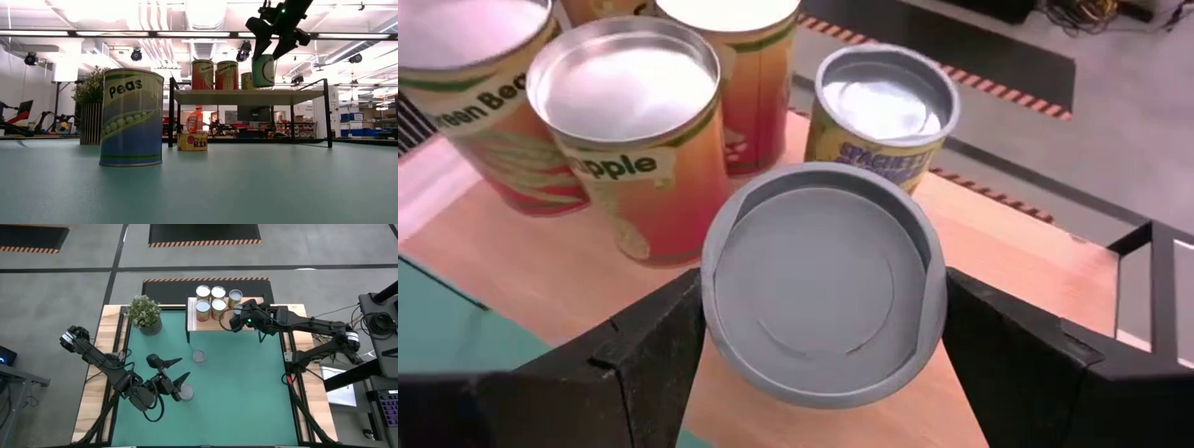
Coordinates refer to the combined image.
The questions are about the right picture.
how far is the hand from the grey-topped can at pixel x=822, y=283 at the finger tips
0.4 centimetres
